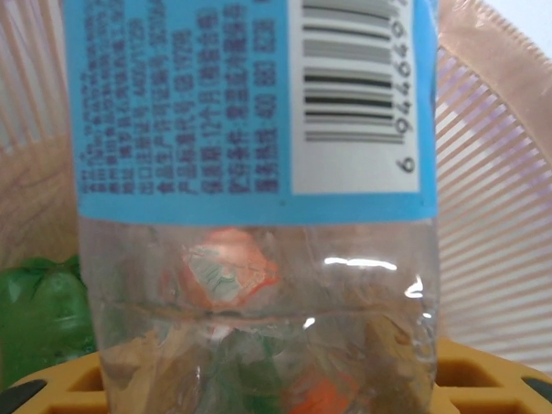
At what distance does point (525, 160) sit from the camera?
5.98 inches

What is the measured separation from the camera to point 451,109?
0.171 metres

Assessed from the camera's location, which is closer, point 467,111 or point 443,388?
point 443,388

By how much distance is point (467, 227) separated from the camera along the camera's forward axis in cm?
17.3

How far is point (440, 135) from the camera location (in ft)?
0.588

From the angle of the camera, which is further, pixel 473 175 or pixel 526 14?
pixel 526 14

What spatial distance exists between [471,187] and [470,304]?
57mm

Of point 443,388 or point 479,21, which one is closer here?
point 443,388

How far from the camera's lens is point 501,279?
16.2 centimetres

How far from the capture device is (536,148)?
14.9 cm

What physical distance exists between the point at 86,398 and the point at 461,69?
0.585 ft

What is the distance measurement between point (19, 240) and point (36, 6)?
0.370ft

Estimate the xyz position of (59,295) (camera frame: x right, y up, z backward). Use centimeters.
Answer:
(-10.5, -4.3, -17.4)

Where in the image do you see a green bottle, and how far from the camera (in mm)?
(37, 308), 168 mm

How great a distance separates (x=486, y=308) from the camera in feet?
0.548

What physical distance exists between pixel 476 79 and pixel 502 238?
72 millimetres

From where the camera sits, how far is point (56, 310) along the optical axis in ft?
0.564

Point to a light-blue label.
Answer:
(250, 125)

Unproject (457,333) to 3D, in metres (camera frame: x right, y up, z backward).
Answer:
(0.090, -0.063, -0.178)
